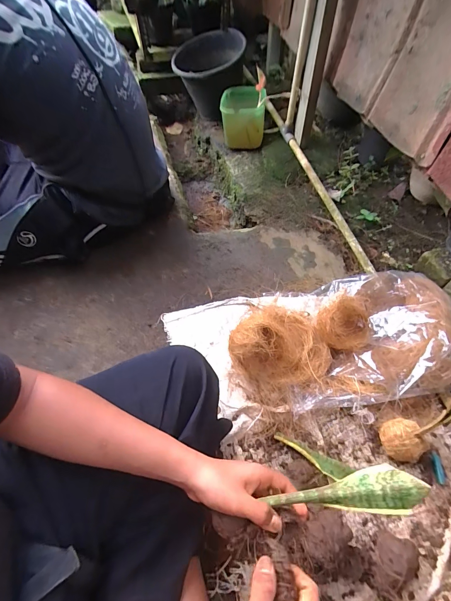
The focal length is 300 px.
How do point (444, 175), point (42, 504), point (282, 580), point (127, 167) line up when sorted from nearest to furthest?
1. point (282, 580)
2. point (42, 504)
3. point (444, 175)
4. point (127, 167)

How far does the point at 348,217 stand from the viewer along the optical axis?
95.6 cm

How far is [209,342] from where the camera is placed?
2.392 feet

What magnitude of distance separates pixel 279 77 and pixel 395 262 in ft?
3.609

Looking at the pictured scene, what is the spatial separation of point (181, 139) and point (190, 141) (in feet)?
0.251

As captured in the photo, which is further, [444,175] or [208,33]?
[208,33]

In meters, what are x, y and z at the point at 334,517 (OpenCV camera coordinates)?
(0.178, 0.356, 0.496)

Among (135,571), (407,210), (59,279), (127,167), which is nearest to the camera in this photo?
(135,571)

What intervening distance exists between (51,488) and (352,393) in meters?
0.528

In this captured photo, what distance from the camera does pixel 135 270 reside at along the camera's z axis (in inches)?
33.59

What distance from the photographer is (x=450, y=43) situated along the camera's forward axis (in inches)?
23.09

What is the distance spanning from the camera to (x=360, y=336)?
2.163 feet

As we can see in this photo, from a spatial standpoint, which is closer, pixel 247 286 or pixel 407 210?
pixel 247 286

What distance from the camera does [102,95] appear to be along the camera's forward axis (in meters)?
0.598

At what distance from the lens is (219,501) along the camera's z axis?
13.56 inches

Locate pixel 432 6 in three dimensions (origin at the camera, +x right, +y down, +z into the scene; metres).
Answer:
(0.404, -0.574, 0.590)

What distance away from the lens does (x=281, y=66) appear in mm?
1359

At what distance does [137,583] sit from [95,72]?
82.7 centimetres

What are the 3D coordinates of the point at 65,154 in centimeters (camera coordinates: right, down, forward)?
(-35.4, -32.3, 66.8)

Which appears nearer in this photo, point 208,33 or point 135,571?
point 135,571

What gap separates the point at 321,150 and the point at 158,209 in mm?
612

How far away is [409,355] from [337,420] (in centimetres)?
19.8

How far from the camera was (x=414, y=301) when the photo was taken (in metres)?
0.675
